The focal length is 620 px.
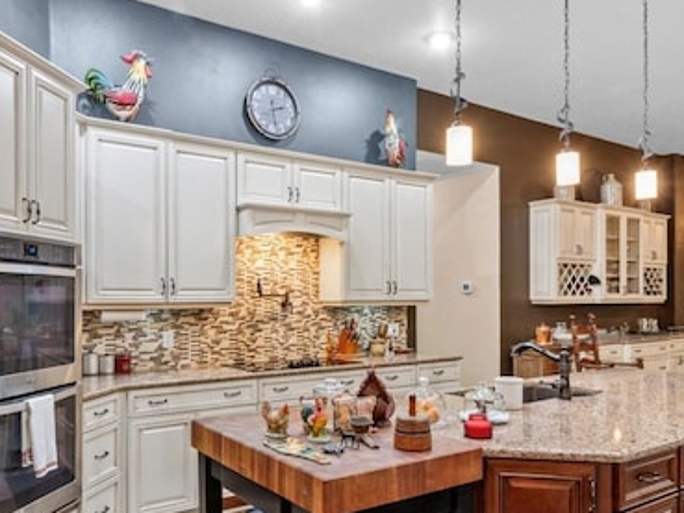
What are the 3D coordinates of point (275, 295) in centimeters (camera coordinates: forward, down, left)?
(450, 29, 49)

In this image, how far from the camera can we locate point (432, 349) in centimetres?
637

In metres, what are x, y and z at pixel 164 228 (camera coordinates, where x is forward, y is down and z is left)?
(3.67, -0.16, 1.07)

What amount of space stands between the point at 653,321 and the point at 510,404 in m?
5.64

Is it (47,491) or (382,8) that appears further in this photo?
(382,8)

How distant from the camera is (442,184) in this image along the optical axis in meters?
6.51

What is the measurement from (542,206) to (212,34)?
11.7 feet

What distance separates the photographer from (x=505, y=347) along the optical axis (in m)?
5.94

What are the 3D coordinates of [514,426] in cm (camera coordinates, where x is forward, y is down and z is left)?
(225, 63, -63)

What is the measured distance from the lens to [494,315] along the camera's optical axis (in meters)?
5.91

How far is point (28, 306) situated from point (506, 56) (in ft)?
12.6

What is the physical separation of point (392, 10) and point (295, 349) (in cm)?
242

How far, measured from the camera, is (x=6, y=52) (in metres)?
2.57

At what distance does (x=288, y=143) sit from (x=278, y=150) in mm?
345

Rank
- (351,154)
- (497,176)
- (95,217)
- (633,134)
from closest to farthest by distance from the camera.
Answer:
(95,217)
(351,154)
(497,176)
(633,134)

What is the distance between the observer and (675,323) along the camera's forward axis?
25.5ft

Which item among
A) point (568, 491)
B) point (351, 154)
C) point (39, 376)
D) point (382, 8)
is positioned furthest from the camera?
point (351, 154)

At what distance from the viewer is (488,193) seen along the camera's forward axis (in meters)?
6.06

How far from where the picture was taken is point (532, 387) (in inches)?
125

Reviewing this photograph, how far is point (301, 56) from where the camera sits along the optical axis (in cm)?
467

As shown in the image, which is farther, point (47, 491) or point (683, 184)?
point (683, 184)

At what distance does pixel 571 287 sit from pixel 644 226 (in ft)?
4.79

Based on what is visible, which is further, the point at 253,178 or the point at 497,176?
the point at 497,176
